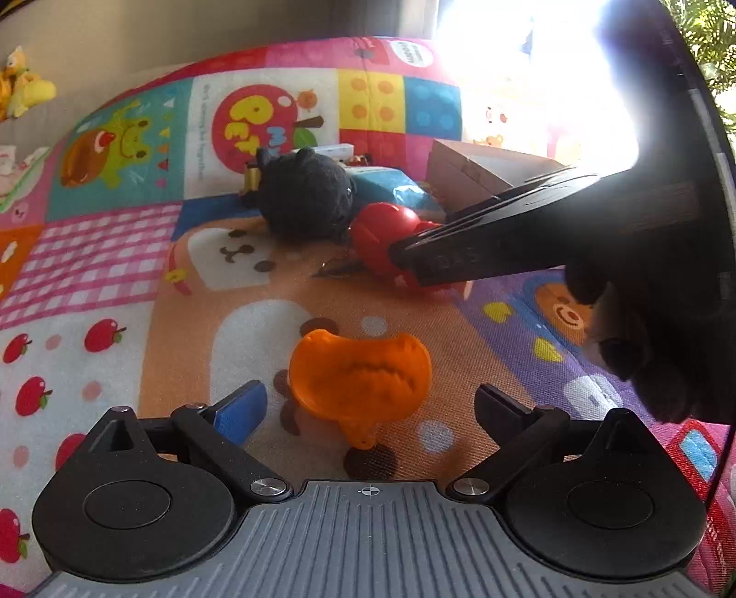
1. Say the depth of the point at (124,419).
3.0in
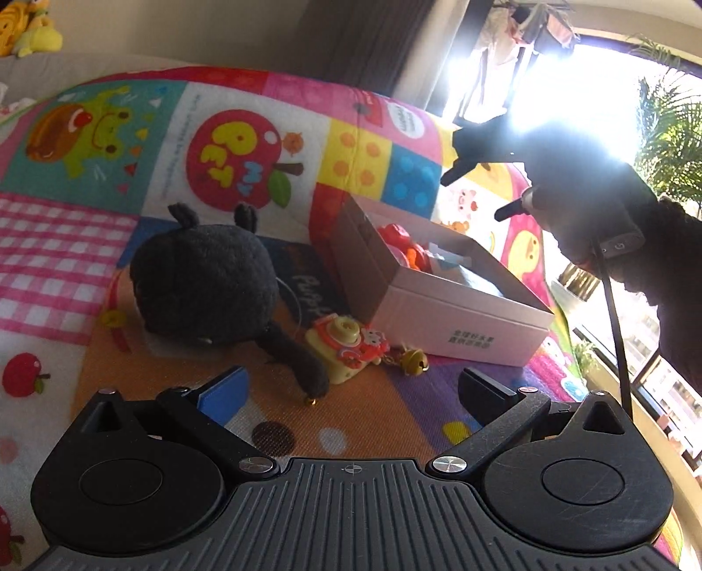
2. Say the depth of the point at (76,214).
9.2in
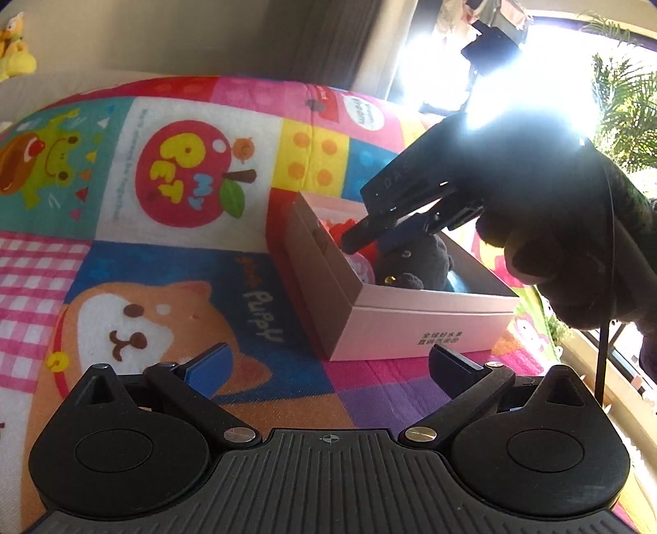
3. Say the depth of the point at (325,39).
28.7in
